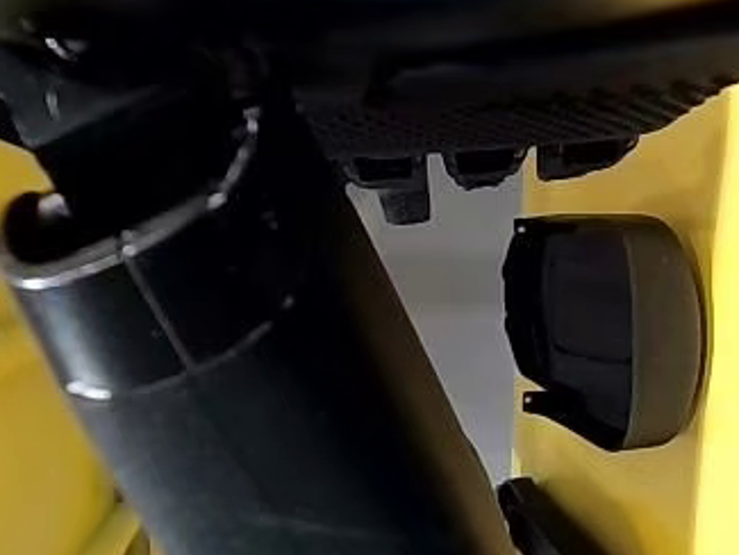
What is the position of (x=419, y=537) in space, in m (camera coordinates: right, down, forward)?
(0.006, 0.028, 0.072)

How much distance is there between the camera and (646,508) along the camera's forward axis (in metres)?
0.38

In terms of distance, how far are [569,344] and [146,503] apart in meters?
0.43

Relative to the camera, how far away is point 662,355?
31.9 cm

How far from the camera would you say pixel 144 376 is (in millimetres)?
64

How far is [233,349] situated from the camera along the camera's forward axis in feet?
0.21

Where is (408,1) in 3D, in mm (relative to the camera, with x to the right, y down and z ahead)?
(3, -23, 59)

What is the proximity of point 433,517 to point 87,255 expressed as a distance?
0.04 metres

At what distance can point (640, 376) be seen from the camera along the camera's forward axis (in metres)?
0.32

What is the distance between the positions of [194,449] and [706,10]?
63mm

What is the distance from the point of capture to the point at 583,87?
7.5 cm

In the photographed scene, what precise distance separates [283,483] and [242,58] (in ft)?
0.13

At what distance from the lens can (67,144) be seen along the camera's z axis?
6.3 cm

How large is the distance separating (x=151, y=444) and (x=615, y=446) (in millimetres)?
331

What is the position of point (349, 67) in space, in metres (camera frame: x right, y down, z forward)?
(-0.002, -0.020, 0.068)

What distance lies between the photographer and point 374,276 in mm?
83

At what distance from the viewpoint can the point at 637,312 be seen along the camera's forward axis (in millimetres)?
316
